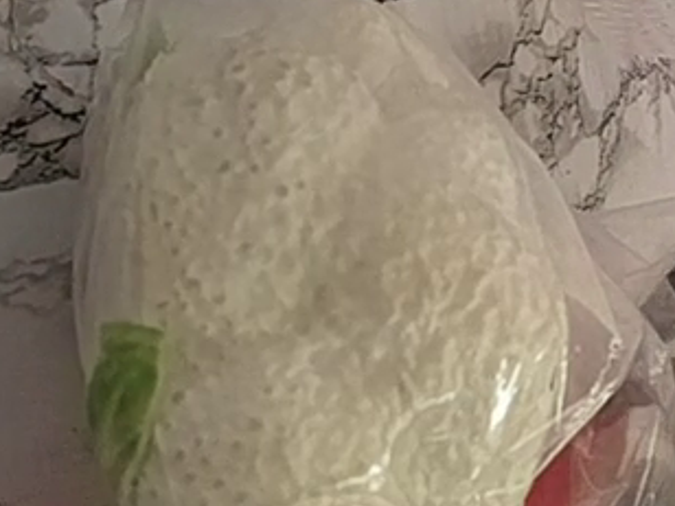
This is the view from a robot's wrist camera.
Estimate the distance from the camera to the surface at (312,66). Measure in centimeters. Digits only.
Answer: 9.0
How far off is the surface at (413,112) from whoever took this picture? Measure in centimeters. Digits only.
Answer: 9.3
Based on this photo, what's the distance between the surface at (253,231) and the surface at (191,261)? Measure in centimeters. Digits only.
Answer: 0.7
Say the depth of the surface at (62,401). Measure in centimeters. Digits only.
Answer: 14.1
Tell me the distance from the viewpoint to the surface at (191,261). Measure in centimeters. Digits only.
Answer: 7.9
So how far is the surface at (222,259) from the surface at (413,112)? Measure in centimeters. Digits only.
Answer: 3.2
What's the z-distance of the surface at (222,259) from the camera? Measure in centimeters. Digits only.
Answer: 7.9
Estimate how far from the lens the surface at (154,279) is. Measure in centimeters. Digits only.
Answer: 7.9
